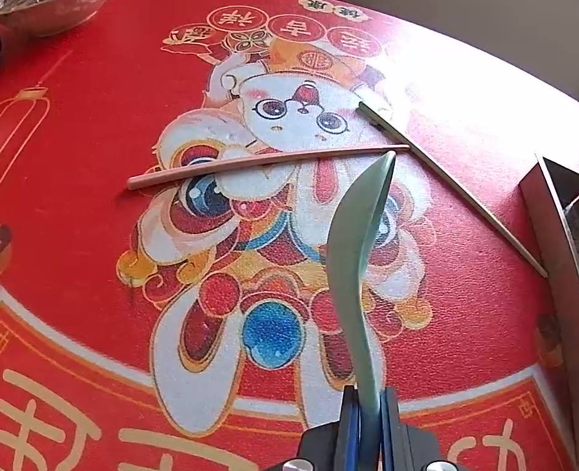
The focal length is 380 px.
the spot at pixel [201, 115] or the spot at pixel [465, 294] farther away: the spot at pixel [201, 115]
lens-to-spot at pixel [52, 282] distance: 201 millimetres
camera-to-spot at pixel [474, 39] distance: 1112 millimetres
